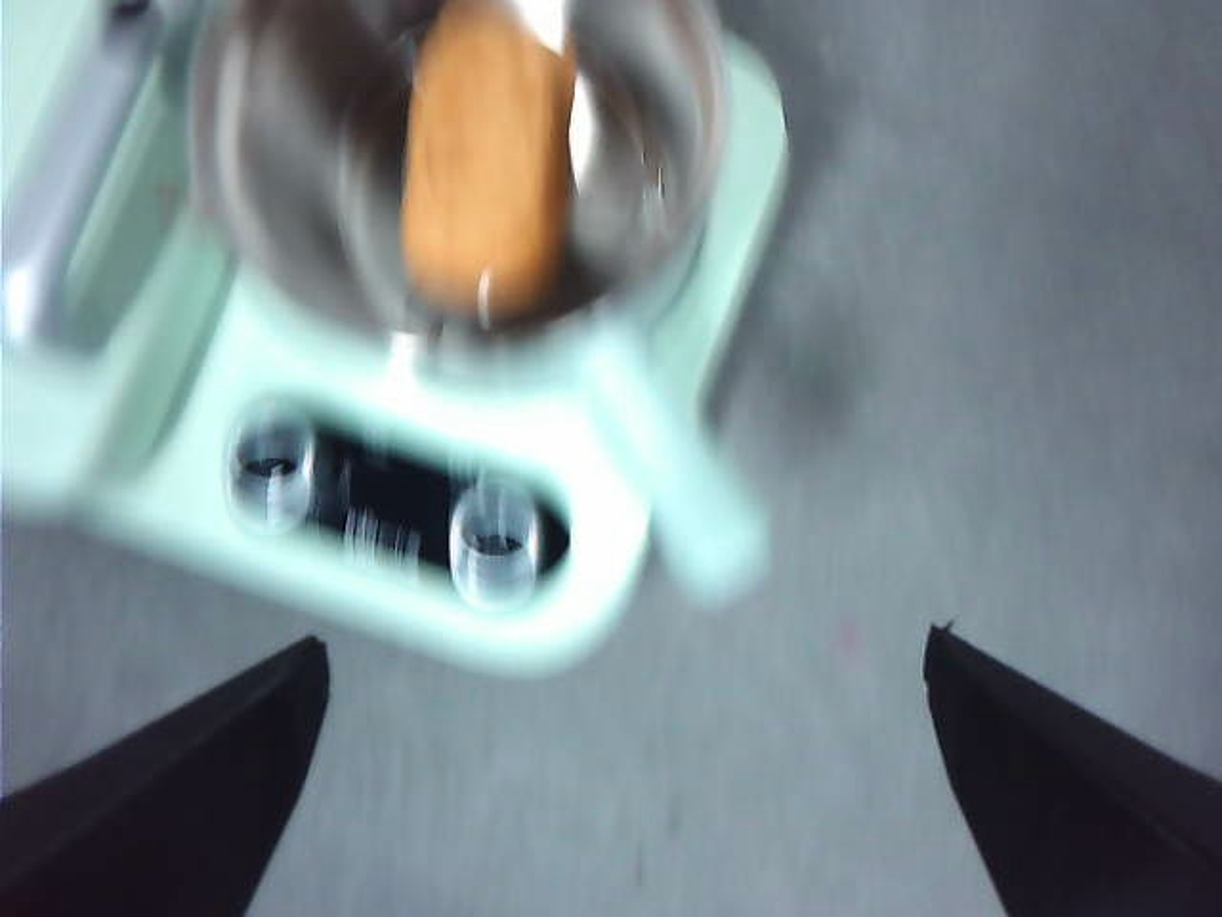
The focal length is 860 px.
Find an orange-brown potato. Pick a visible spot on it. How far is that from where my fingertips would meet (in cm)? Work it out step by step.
Where the fingertips would meet: at (633, 662), depth ≈ 12.3 cm
Orange-brown potato: at (487, 157), depth ≈ 25.2 cm
Forward = object depth − fingertip depth = 25.2 − 12.3 = 12.9 cm
Right of the fingertips ≈ -4.1 cm
Down from the fingertips ≈ -11.7 cm
Distance = √(forward² + right² + down²) = √(12.9² + (-4.1)² + (-11.7)²) = 17.9 cm
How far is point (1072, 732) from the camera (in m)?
0.09
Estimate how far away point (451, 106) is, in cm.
25.2
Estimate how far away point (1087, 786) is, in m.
0.09
